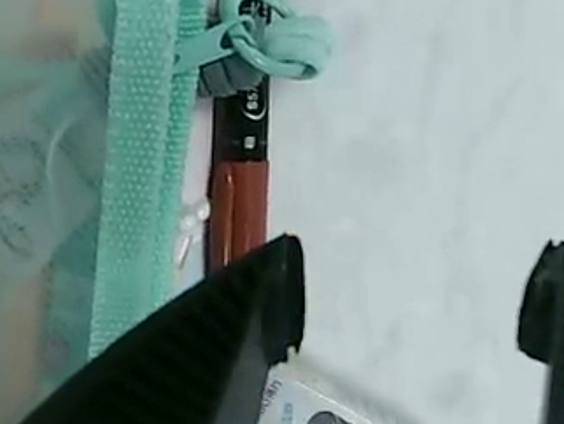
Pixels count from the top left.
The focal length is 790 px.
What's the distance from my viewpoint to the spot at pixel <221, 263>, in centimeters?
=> 18.8cm.
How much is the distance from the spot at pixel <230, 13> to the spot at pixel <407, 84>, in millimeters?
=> 50mm.
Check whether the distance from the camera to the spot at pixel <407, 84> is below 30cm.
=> Yep.
